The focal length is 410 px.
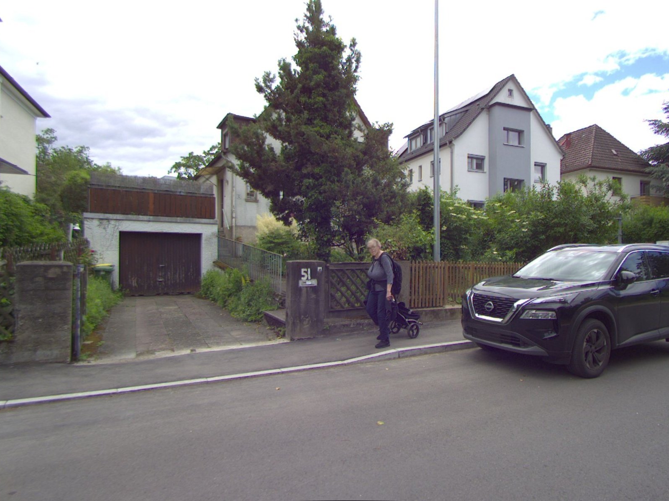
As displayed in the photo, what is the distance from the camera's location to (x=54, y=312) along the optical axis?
5.36m

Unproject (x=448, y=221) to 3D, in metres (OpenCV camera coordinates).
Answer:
(3.02, -0.75, 10.74)

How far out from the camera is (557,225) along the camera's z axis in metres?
9.75

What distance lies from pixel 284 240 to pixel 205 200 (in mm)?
3128

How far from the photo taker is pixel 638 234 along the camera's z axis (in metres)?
24.7

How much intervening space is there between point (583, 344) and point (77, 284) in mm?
6712

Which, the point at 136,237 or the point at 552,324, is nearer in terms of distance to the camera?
the point at 552,324

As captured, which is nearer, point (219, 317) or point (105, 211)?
point (219, 317)

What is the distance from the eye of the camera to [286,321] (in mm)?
6767

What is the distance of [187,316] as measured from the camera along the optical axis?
902 centimetres

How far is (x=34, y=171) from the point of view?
23918mm

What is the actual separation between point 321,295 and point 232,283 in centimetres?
419

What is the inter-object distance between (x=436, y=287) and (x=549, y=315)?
3388 millimetres

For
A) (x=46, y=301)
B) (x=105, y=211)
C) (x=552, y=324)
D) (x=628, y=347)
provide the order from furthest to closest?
(x=105, y=211)
(x=628, y=347)
(x=46, y=301)
(x=552, y=324)

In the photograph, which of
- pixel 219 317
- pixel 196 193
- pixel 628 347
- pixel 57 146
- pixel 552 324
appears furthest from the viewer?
pixel 57 146

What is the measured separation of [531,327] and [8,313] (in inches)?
252

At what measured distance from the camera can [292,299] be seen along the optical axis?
268 inches

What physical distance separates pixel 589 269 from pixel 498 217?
11.0 feet

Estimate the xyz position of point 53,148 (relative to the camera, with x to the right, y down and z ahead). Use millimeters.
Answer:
(-26439, -9278, 39989)

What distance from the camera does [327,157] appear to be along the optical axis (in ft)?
30.3

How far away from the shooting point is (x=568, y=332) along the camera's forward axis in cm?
495

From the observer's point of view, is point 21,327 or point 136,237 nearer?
point 21,327

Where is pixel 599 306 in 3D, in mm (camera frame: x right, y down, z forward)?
(3381, 687, 5109)
